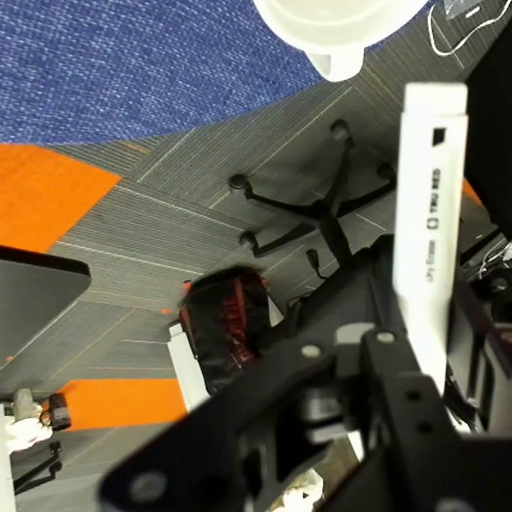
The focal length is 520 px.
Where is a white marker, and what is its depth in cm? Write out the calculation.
Position in the image: (435, 119)
Endpoints: (395, 233), (456, 238)
Span in the image = sqrt((456 - 395)**2 + (238 - 233)**2) = 61 px
Actual span ~ 1.8 cm
Distance = focal length * actual span / span in the image = 520 * 1.8 / 61 = 15.3 cm
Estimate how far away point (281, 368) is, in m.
0.113
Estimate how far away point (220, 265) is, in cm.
216.2
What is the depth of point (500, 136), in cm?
161.2
